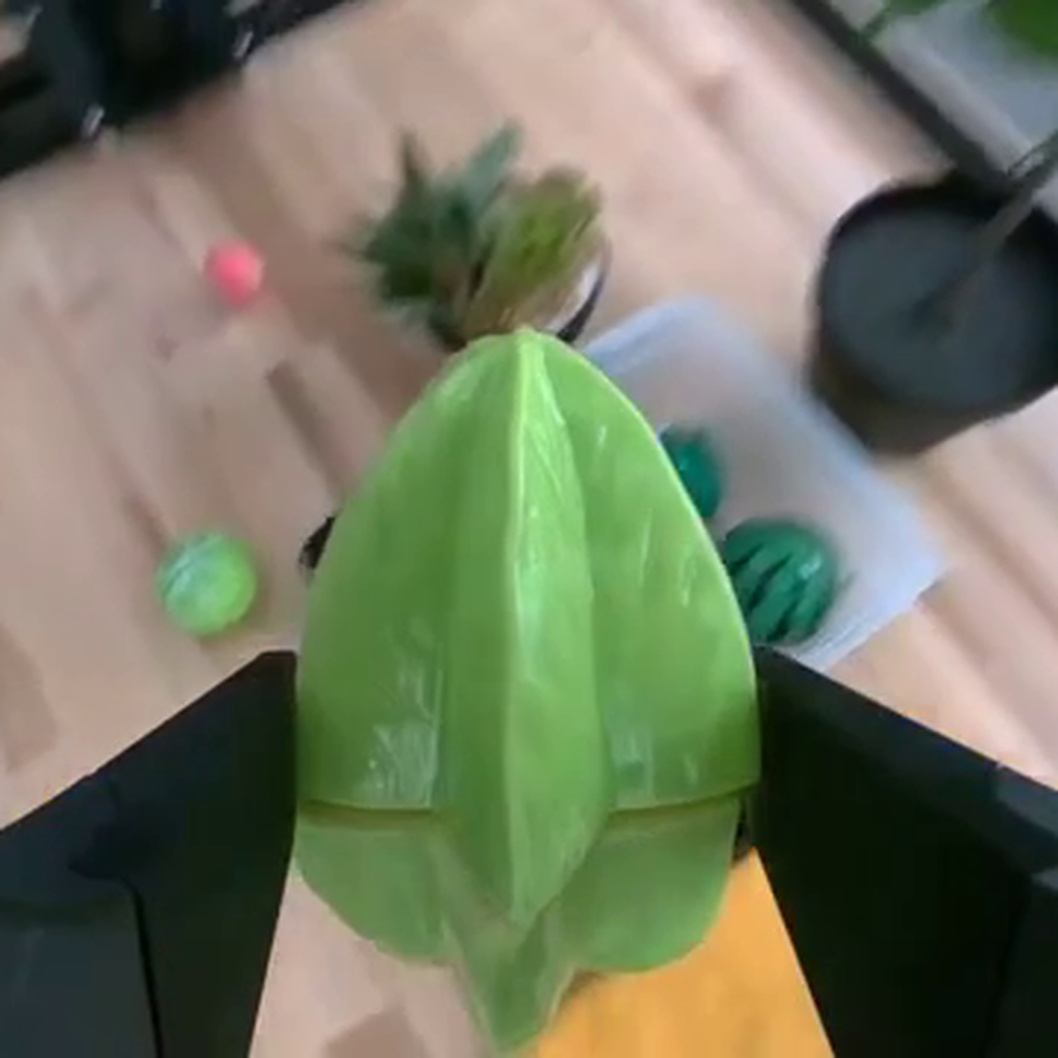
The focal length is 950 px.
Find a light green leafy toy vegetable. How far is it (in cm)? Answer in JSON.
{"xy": [527, 724], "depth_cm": 8.6}
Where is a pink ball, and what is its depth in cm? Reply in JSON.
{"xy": [233, 263], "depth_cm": 55.1}
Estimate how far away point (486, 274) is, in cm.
45.9
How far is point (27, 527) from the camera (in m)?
0.530
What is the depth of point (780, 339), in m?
0.531
